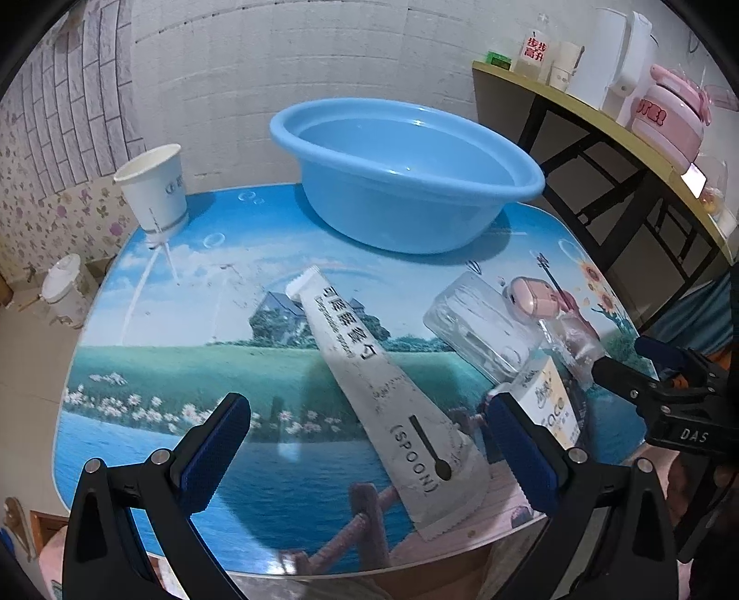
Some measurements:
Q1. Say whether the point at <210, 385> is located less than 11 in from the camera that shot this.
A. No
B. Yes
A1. B.

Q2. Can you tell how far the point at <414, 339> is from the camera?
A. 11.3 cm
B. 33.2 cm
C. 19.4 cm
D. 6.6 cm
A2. C.

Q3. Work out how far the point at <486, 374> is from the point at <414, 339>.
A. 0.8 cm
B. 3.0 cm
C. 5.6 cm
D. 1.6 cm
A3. C.

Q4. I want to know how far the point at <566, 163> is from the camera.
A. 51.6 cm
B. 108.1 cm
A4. A.

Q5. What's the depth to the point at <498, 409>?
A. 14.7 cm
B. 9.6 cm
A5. B.

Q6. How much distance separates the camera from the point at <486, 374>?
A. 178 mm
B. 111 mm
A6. A.

